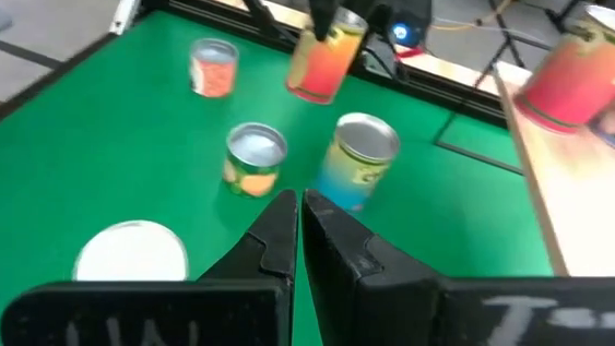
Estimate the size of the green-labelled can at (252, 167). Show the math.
True span ~ 8.0 cm
Edges: (248, 194), (260, 123)
Span in pixels = sqrt((260 - 248)**2 + (194 - 123)**2) = 72 px
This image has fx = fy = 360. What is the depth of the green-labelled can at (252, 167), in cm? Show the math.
Depth = focal length * true span / span in pixels = 360 * 8.0 / 72 = 40.0 cm
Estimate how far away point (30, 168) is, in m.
0.369
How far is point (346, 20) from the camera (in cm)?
37.9
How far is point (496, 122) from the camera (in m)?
0.603
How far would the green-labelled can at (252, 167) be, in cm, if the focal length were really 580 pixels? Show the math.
Depth = focal length * true span / span in pixels = 580 * 8.0 / 72 = 64.4 cm
